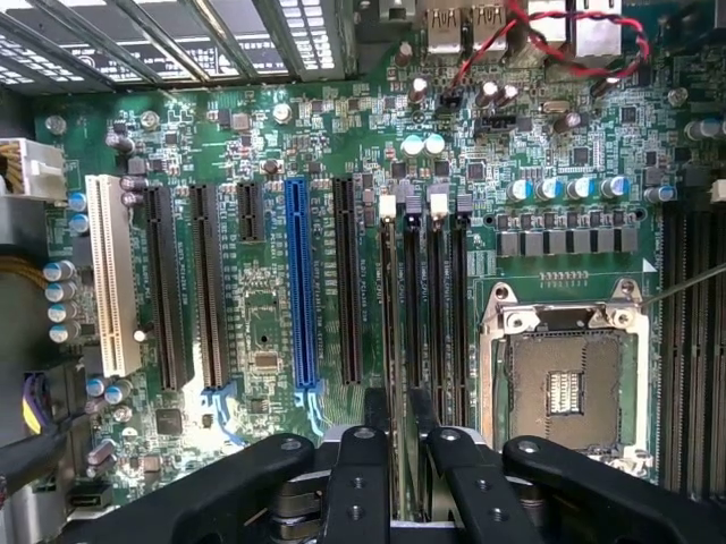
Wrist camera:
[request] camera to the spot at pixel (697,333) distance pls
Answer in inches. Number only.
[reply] 7.8
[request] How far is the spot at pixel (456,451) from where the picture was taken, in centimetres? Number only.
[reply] 10.0
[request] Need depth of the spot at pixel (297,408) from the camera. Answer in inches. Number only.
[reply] 8.2
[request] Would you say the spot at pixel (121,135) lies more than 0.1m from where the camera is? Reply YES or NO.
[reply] YES
